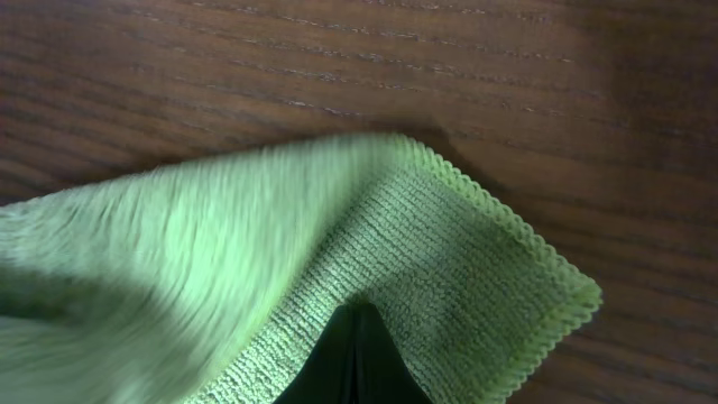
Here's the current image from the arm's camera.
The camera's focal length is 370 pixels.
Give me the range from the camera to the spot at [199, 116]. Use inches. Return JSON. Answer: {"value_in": 4.3}
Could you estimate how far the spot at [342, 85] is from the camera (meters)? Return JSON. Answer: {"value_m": 0.102}
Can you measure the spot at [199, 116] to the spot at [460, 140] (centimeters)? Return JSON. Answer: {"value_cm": 7.7}
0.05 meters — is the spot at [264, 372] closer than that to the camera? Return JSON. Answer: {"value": false}
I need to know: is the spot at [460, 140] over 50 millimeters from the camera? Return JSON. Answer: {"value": true}
